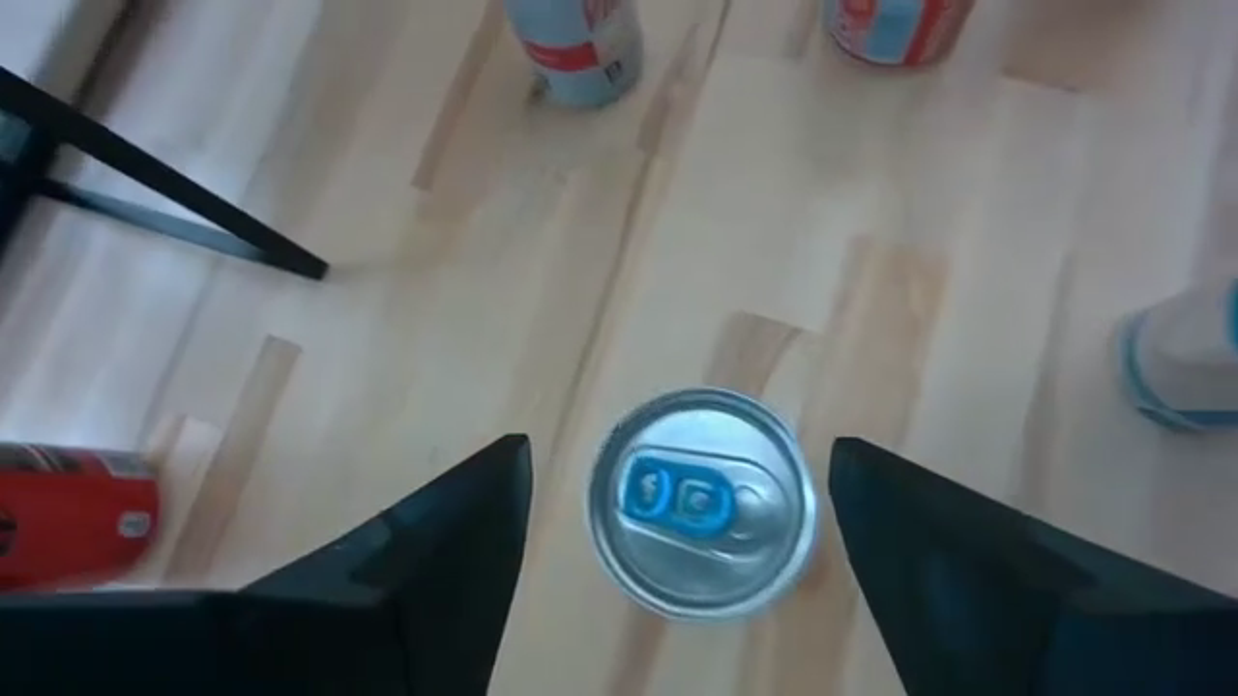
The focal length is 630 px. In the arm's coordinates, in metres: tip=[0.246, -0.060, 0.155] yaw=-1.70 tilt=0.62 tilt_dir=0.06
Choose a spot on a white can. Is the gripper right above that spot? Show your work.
White can: at (1175, 339)
Going straight down, the gripper lands at: (689, 475)
Error right in the image ≈ 0.169 m
Error up in the image ≈ 0.051 m
Image right, in the arm's axes = (cos(yaw), sin(yaw)) = (cos(-1.70), sin(-1.70)) = (-0.129, -0.992)
Image up, in the arm's axes = (-sin(yaw), cos(yaw)) = (0.992, -0.129)
Move = error right · image right + error up · image up = 0.169 · (-0.129, -0.992) + 0.051 · (0.992, -0.129) = (0.029, -0.174) m
Goal = tip + move = (0.246, -0.060) + (0.029, -0.174) = (0.275, -0.234) m
Distance to move = √(0.029² + (-0.174)²) = 0.176 m
Lined up (within 0.02 m)? 0.176 ≥ 0.02, so no
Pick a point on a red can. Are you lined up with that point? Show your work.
Red can: at (896, 31)
Going straight down, the gripper lands at: (689, 475)
Error right in the image ≈ 0.091 m
Error up in the image ≈ 0.193 m
Image right, in the arm's axes = (cos(yaw), sin(yaw)) = (cos(-1.70), sin(-1.70)) = (-0.129, -0.992)
Image up, in the arm's axes = (-sin(yaw), cos(yaw)) = (0.992, -0.129)
Move = error right · image right + error up · image up = 0.091 · (-0.129, -0.992) + 0.193 · (0.992, -0.129) = (0.180, -0.115) m
Goal = tip + move = (0.246, -0.060) + (0.180, -0.115) = (0.426, -0.175) m
Distance to move = √(0.180² + (-0.115)²) = 0.214 m
Lined up (within 0.02 m)? 0.214 ≥ 0.02, so no
